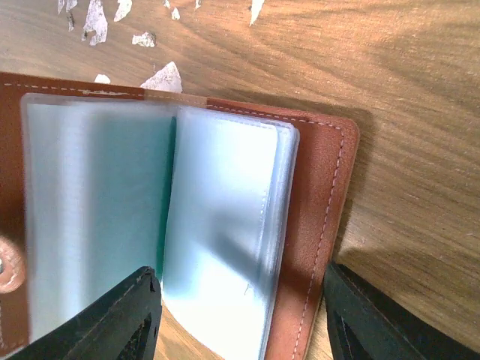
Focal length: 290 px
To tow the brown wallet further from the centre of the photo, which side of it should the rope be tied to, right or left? right
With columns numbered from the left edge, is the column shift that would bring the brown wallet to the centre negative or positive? negative
